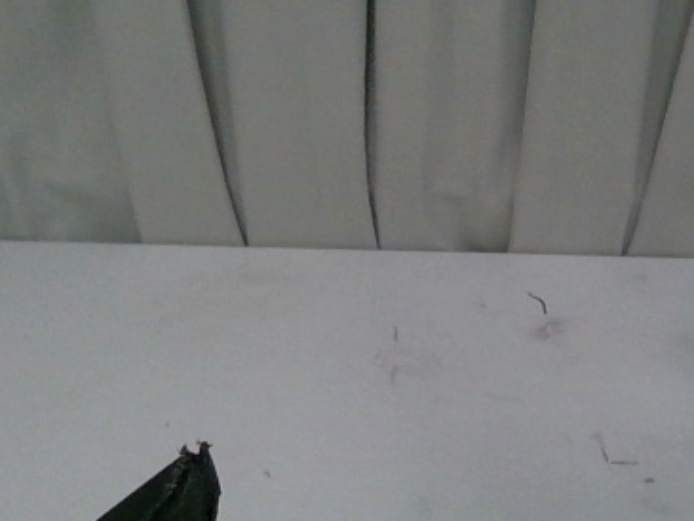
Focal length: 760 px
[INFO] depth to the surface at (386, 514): 42.5cm.
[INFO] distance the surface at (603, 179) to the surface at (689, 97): 9.5cm.
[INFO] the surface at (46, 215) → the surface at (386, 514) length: 46.1cm.
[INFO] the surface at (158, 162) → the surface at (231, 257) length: 10.3cm.
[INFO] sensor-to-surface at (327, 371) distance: 54.8cm.
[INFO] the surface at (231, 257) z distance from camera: 70.4cm.
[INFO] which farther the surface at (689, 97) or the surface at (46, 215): The surface at (46, 215).
